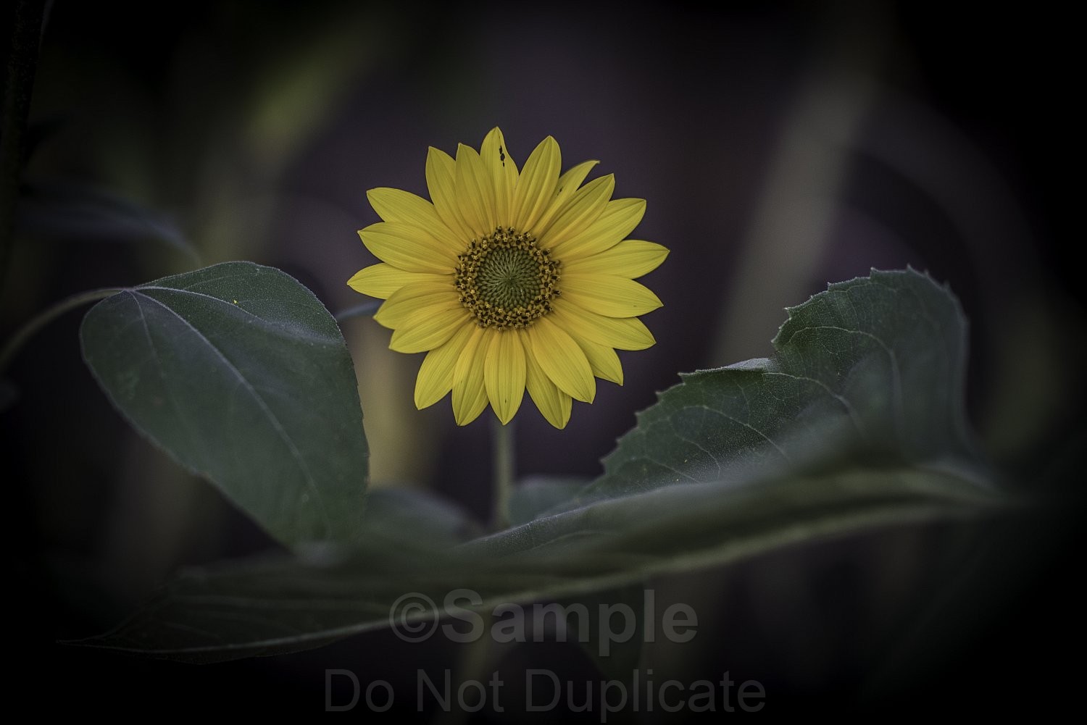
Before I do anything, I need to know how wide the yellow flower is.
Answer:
8 cm
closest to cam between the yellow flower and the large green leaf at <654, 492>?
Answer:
the large green leaf
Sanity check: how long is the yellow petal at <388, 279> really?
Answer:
3 cm
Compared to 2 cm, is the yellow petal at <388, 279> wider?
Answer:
no
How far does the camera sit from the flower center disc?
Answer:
29 cm
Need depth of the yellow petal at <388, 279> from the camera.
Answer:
28 cm
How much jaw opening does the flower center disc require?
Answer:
3 cm
